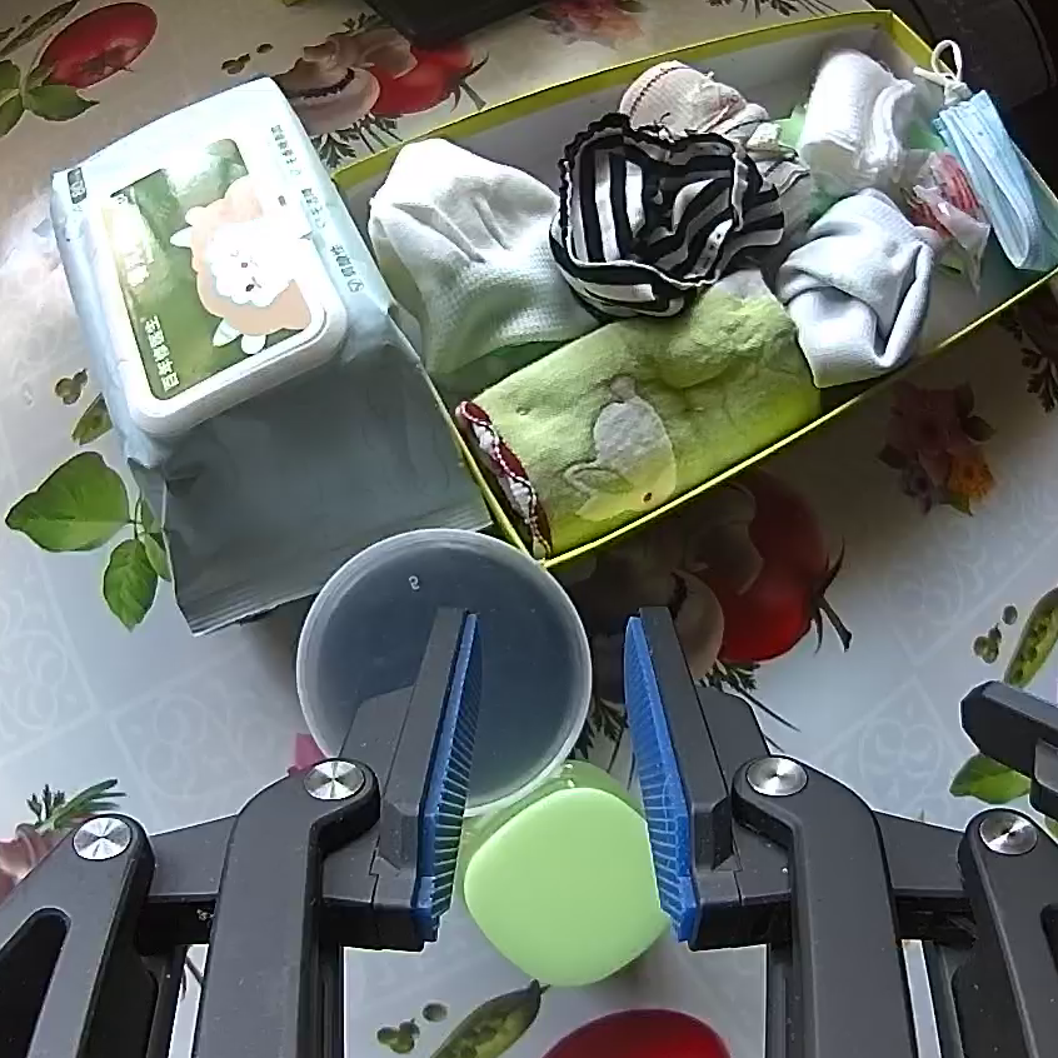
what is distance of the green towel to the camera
222 millimeters
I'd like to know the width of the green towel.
56 millimeters
